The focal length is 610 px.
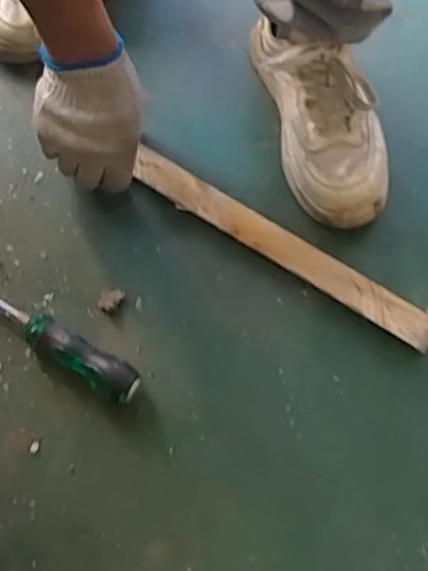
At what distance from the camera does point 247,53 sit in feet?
2.240

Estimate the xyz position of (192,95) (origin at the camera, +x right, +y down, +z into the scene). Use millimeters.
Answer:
(-24, -214, 673)

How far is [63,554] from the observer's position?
512mm

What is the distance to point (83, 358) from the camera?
1.769ft

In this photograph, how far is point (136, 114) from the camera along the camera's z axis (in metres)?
0.554

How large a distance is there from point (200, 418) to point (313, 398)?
0.333ft

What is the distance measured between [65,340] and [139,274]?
3.77 inches

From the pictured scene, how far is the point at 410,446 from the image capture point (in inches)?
21.07

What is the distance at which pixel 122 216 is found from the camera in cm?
60.8

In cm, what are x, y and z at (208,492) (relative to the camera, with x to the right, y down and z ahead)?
(-0.4, 17.1, 52.0)

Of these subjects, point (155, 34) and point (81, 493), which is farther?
point (155, 34)

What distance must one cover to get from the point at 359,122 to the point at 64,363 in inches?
14.16

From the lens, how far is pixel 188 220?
23.72 inches

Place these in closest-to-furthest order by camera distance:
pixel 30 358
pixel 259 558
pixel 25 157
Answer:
1. pixel 259 558
2. pixel 30 358
3. pixel 25 157

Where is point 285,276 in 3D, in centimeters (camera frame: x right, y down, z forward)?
(6.9, -0.9, 58.0)

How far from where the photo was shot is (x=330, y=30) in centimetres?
52.5

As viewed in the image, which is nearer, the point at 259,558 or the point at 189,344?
the point at 259,558

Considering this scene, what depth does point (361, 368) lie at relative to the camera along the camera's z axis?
55.6 centimetres

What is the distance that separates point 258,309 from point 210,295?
0.157ft

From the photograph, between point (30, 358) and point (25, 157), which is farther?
point (25, 157)

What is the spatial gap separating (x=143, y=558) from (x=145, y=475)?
63mm

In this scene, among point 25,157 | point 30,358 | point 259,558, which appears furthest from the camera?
point 25,157

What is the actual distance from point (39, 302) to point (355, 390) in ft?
0.996
